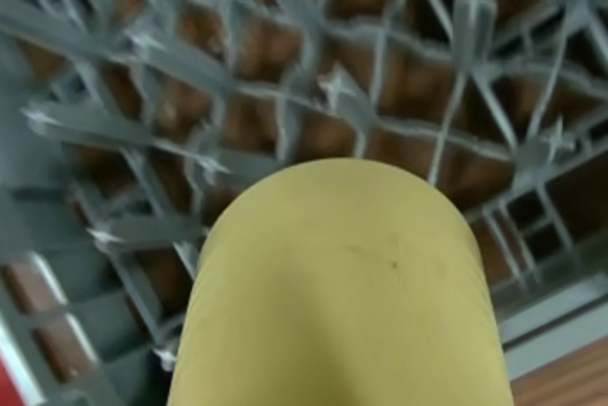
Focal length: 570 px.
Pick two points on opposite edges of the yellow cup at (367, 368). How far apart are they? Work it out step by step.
True size ≈ 5.6 cm
Endpoints: (177, 368), (504, 368)
Apparent size = 504 − 177 = 327 px
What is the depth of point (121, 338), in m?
0.283
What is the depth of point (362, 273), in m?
0.094
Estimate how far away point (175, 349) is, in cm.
30.5
